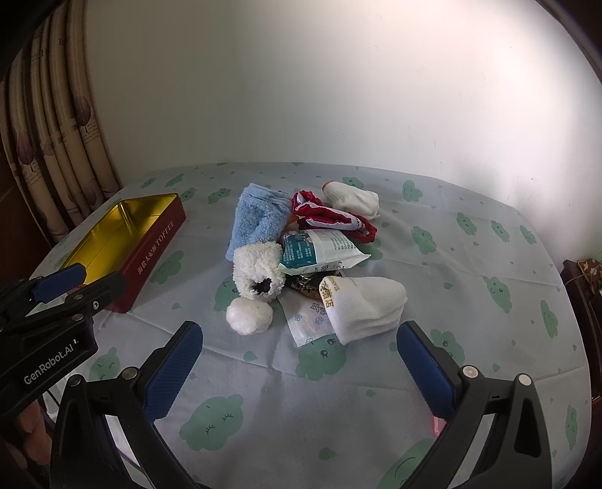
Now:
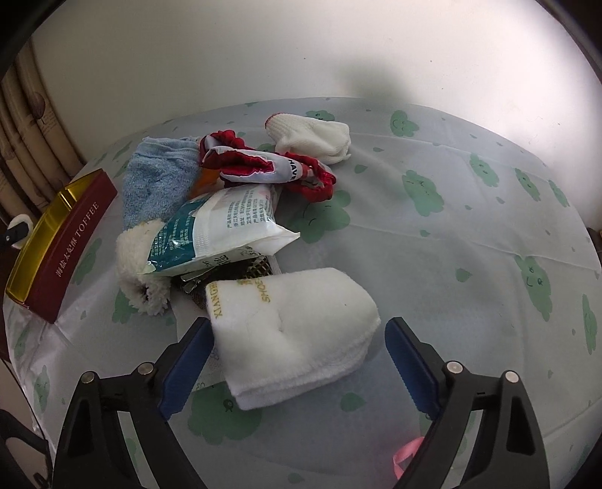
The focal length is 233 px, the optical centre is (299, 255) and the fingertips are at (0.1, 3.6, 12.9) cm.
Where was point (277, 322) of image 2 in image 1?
[362, 296]
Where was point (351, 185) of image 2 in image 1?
[380, 235]
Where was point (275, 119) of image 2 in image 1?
[331, 186]
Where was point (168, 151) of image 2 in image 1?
[272, 198]
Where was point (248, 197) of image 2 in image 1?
[337, 236]
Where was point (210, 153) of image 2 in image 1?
[303, 206]
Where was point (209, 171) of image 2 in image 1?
[297, 216]
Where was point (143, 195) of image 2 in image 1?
[254, 224]
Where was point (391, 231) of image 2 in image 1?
[405, 262]
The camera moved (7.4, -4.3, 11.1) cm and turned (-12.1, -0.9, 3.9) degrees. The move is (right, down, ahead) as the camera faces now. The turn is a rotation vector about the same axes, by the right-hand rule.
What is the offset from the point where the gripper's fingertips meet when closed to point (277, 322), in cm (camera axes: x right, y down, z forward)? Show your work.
Match in image 1: (362, 296)
Lens distortion: small
With the camera's turn undone = (362, 296) rotated by (12.1, 0.9, -3.9) degrees = (366, 242)
Disparity in x = 366 - 277 = 89 px
Pixels from centre = 366 - 299 = 67 px
Depth = (focal length * move right - pixels from centre * move ahead) / disparity = (233 * 7.4 - 67 * 11.1) / 89 = (1724.2 - 743.7) / 89 = 980.5 / 89 = 11.0 cm
Right of the camera: about -1.1 cm
Down from the camera: about 3.3 cm
From the fingertips = (right, down, depth) - fingertips = (-1.1, 3.3, 11.0) - (0.1, 3.6, 12.9) = (-1.2, -0.3, -1.9) cm
If I closed now, would that point be between the fingertips? yes
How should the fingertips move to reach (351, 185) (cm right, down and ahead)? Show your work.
Match in image 1: (380, 235)
Lens distortion: too large to triangulate
Estimated depth: about 20.6 cm
Right of the camera: about 4.8 cm
Down from the camera: about -6.6 cm
From the fingertips = (right, down, depth) - fingertips = (4.8, -6.6, 20.6) - (0.1, 3.6, 12.9) = (4.7, -10.2, 7.7) cm
If I closed now, would that point be between the fingertips? no
